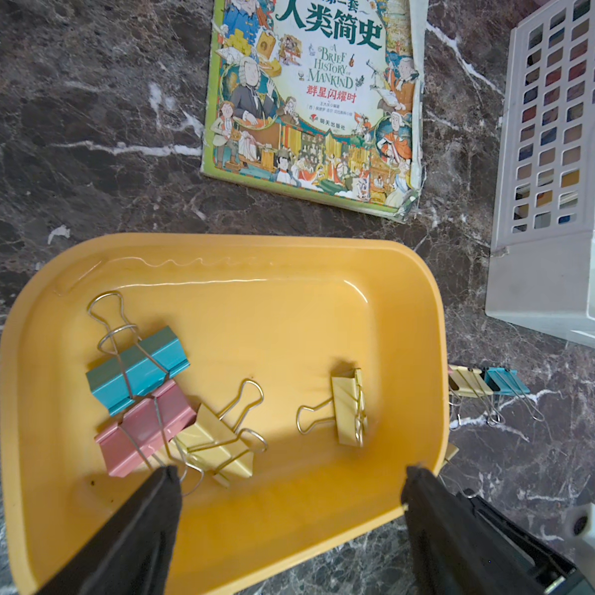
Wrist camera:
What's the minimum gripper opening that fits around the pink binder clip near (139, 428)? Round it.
3 centimeters
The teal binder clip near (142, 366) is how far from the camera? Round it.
19 centimeters
